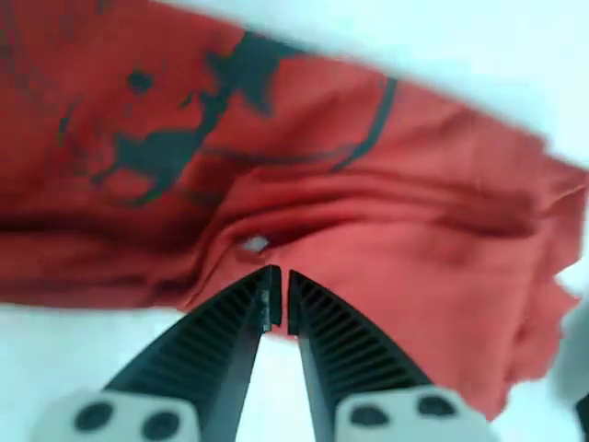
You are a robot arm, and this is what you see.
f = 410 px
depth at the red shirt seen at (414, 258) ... 17 cm
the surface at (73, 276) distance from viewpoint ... 17 cm
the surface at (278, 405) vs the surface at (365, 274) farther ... the surface at (278, 405)
